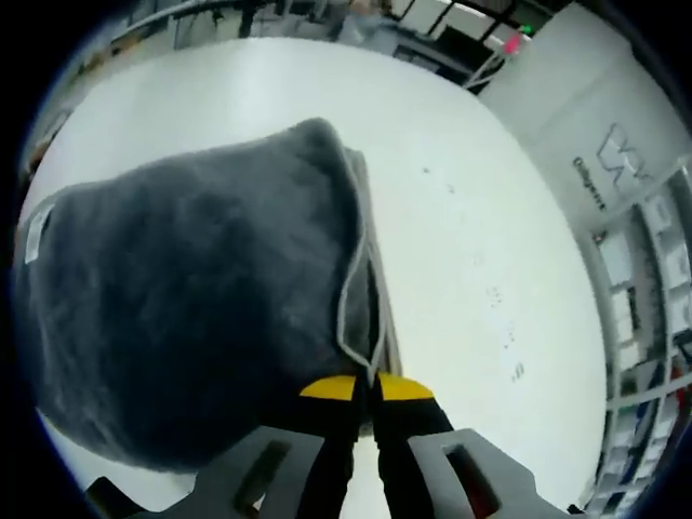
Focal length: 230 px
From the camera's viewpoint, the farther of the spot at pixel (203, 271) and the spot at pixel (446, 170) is the spot at pixel (446, 170).
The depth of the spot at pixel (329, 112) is 20.1 centimetres.
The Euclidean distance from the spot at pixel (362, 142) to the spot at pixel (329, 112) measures 5.6 centimetres.
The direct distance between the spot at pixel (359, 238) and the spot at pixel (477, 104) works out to 76.4 centimetres.
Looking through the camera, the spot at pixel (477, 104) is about 53.1 centimetres away.
